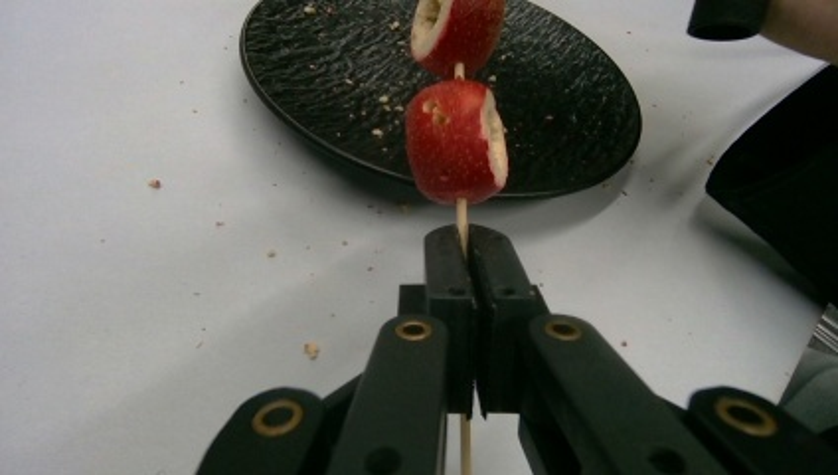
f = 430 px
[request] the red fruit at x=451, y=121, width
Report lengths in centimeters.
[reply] 2.1 centimeters.
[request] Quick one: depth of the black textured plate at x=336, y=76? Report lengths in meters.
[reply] 0.213 meters.
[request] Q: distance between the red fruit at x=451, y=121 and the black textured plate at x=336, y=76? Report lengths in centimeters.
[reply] 14.4 centimeters.
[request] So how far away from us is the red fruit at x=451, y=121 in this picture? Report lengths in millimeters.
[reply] 90 millimeters.
